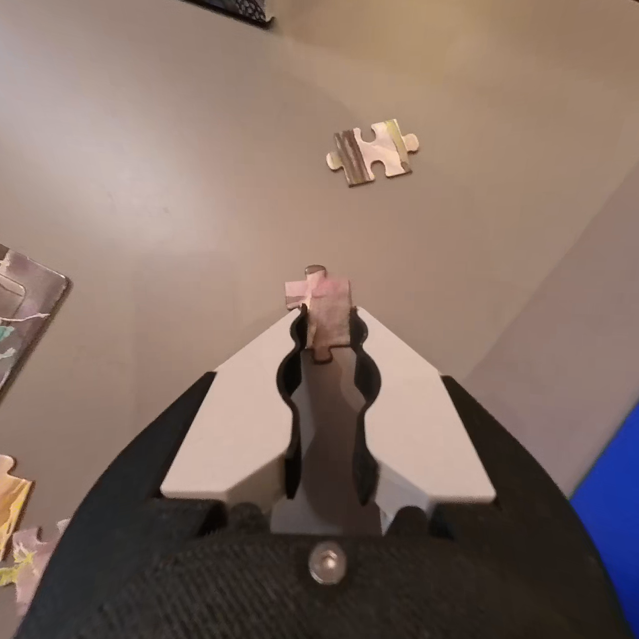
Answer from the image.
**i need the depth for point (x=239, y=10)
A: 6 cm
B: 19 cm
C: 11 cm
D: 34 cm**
B

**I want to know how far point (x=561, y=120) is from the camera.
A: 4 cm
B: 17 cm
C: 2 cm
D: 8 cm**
B

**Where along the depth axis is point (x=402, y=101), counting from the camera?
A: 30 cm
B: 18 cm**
B

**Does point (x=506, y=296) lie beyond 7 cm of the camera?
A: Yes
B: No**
A

